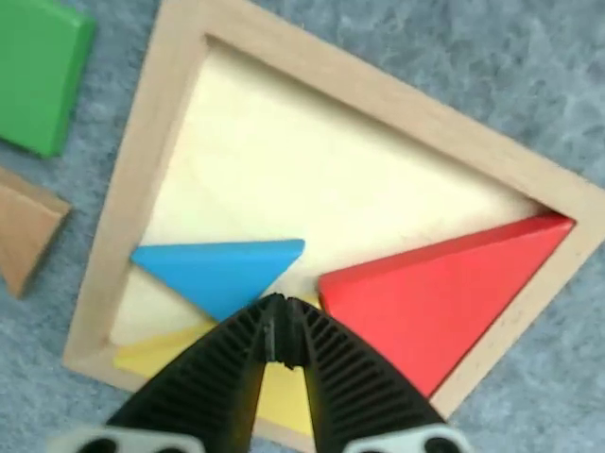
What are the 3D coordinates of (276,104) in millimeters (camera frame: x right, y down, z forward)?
(-9, -30, 106)

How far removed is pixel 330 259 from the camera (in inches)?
4.88

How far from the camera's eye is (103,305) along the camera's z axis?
0.13 metres

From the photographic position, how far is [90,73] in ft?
0.35

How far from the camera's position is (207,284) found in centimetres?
12.1

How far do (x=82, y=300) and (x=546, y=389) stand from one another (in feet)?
0.50

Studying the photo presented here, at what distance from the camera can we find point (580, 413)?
15.1cm

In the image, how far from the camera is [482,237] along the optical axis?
0.12 m

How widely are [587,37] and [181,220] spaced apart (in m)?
0.11

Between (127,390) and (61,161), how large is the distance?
8.3cm

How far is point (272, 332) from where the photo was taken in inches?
4.20

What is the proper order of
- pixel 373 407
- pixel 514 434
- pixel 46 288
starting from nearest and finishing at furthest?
pixel 373 407 → pixel 46 288 → pixel 514 434

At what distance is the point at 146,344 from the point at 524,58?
13.4 cm

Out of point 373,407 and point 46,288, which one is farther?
point 46,288

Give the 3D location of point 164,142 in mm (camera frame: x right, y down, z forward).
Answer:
(-37, -21, 107)

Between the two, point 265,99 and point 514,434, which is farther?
point 514,434

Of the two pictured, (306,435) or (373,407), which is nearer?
(373,407)

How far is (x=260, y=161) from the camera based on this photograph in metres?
0.11

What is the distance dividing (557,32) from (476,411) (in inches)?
4.83

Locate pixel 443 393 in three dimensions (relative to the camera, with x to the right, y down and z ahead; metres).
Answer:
(0.041, 0.053, 0.135)

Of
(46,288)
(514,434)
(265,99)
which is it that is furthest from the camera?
(514,434)

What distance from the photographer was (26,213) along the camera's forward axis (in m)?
0.11

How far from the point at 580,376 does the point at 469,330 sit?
52 mm
